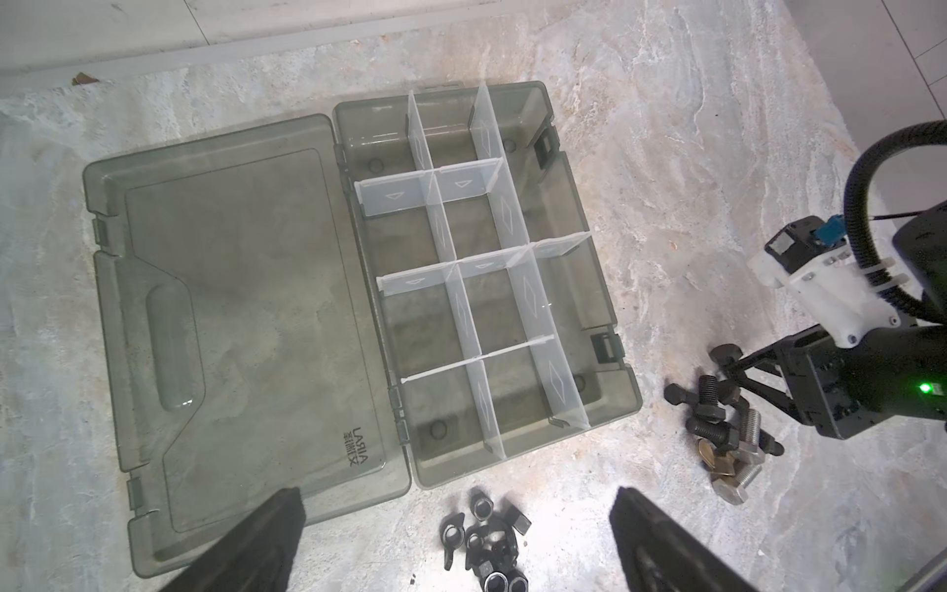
Q: If a divider is placed between the nuts located at (487, 538) and the lid located at (231, 307), on which side of it in the image does the nuts located at (487, 538) end up, right or left?
A: right
Q: In this photo, which way should my eyes move to go from the nuts located at (487, 538) to the lid located at (231, 307), right or left?
A: left
